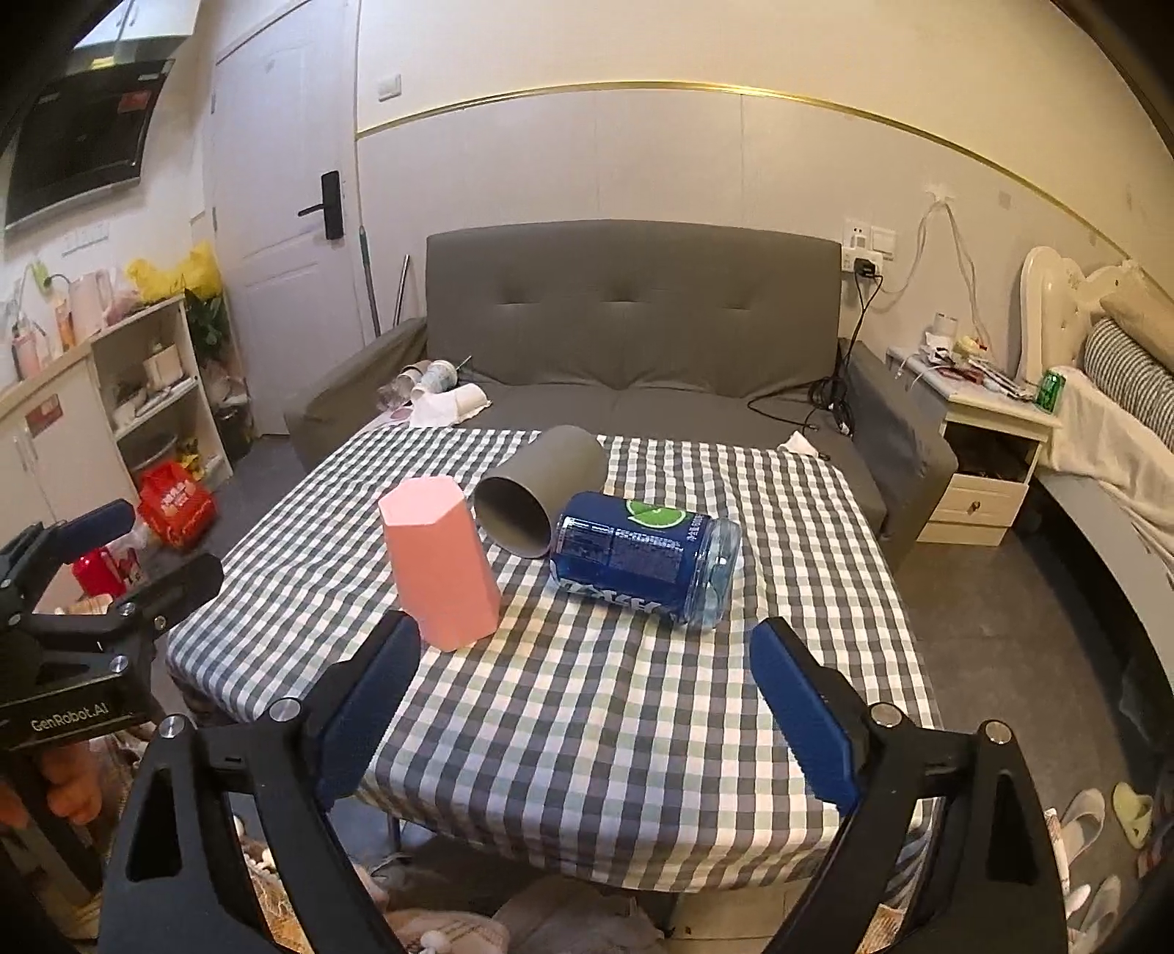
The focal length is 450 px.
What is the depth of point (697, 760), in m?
0.203
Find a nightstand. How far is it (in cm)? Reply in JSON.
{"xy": [972, 425], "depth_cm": 82.1}
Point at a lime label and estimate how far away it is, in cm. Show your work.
Position in the image: (646, 514)
Edges: (627, 511), (682, 522)
Apparent span = √((682 - 627)² + (522 - 511)²) = 56 px
Real span ≈ 3.4 cm
Depth = focal length · real span / apparent span = 450 · 3.4 / 56 = 27.3 cm
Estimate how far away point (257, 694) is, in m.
0.220
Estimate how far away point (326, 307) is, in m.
1.371
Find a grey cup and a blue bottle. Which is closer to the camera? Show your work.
Grey cup: pixel (519, 511), depth ≈ 37.2 cm
Blue bottle: pixel (670, 561), depth ≈ 25.2 cm
Compare the depths: 25.2 < 37.2
Closer: blue bottle
